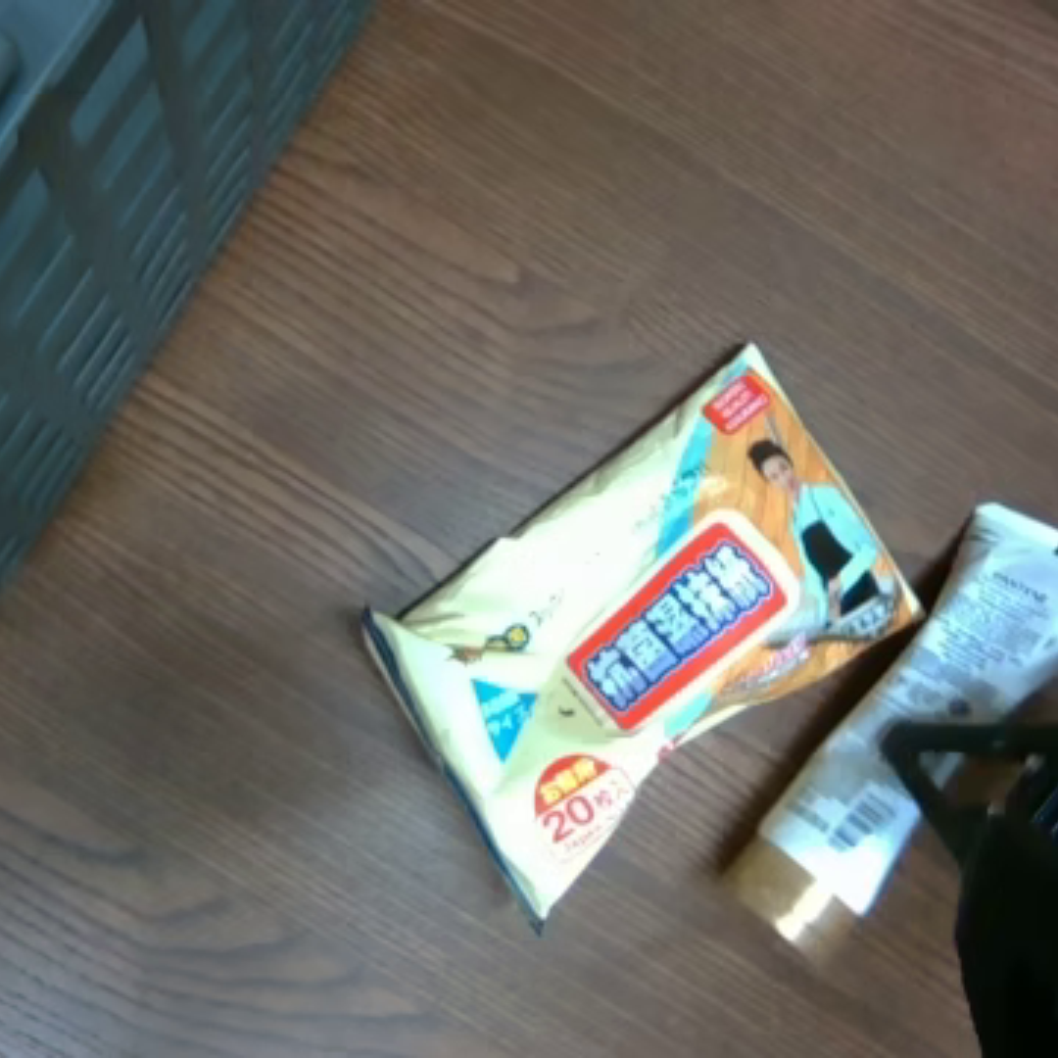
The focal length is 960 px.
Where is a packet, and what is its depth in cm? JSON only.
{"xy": [692, 586], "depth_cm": 36.9}
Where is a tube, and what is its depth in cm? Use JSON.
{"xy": [1038, 598], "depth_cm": 37.5}
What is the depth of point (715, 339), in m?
0.420
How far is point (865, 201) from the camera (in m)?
0.435
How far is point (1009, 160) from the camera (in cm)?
44.6
